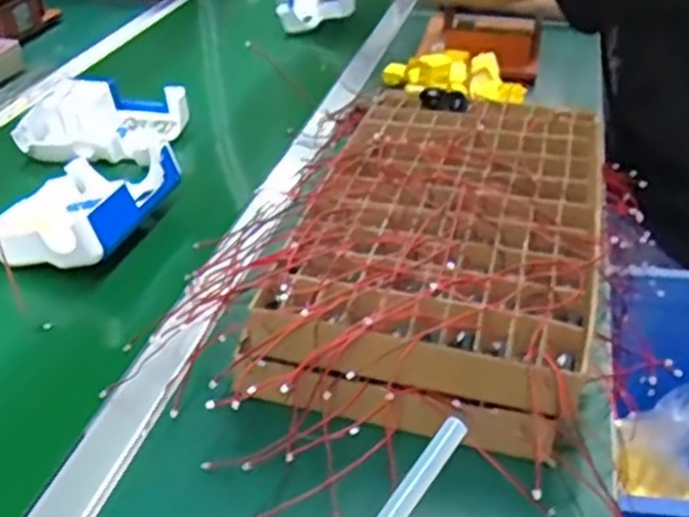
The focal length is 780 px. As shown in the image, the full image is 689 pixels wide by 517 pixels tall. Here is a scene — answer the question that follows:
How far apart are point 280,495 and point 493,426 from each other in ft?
0.51

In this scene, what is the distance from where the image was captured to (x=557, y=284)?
0.60 metres

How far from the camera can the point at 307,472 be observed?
54.2 cm

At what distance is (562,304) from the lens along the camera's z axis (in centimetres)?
59.8

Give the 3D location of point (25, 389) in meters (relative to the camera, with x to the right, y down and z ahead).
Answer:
(-0.457, 0.187, 1.130)

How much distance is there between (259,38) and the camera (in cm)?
175.7

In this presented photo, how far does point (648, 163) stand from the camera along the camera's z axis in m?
1.25

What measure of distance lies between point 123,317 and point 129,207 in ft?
0.37

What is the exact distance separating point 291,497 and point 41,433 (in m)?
0.74

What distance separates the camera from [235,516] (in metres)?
0.53

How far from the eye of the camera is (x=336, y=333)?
1.835ft

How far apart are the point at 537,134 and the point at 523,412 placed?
0.36 meters

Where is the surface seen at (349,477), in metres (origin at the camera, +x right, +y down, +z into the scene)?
(0.003, 0.148, 0.531)

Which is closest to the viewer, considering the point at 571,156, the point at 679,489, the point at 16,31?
the point at 571,156

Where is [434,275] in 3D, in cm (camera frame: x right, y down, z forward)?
(6.9, 1.3, 60.3)

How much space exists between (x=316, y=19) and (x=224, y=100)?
20.33 inches

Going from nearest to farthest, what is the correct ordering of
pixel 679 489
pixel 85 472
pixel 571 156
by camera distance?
pixel 85 472 → pixel 571 156 → pixel 679 489

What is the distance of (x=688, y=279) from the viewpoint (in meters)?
1.06

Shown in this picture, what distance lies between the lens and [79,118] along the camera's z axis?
1006 millimetres

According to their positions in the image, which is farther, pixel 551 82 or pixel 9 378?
pixel 551 82

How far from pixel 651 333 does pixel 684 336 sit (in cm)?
4.8

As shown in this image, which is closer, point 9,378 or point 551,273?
point 551,273

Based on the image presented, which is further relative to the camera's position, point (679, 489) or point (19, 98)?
point (19, 98)
